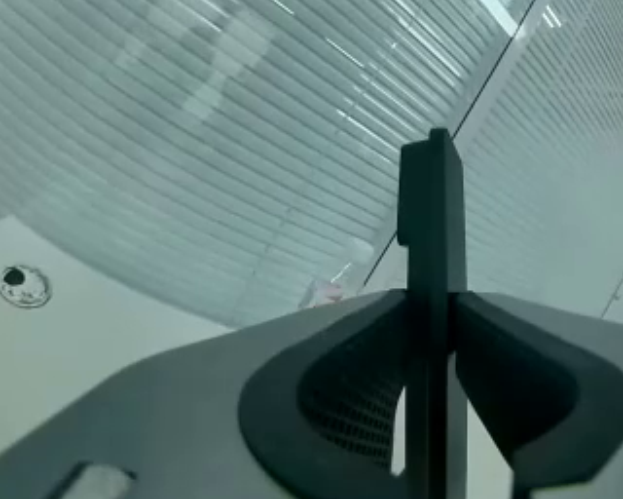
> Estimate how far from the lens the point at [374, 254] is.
About 48.0 cm
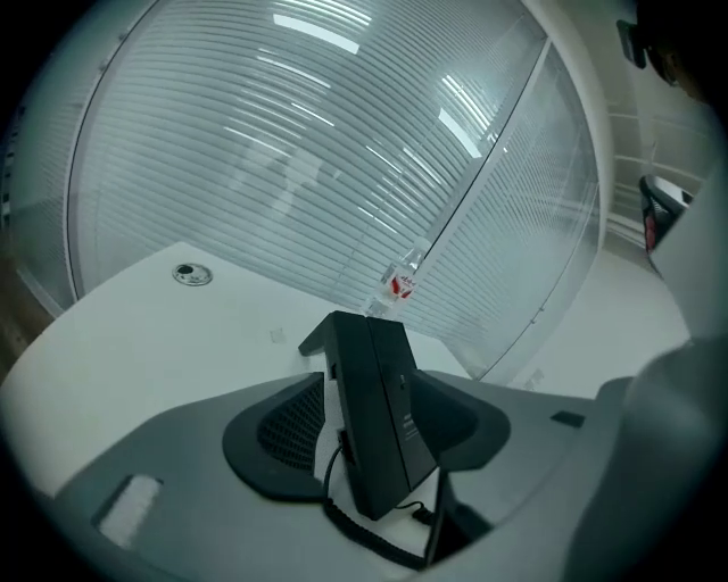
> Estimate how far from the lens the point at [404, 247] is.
About 43.1 cm
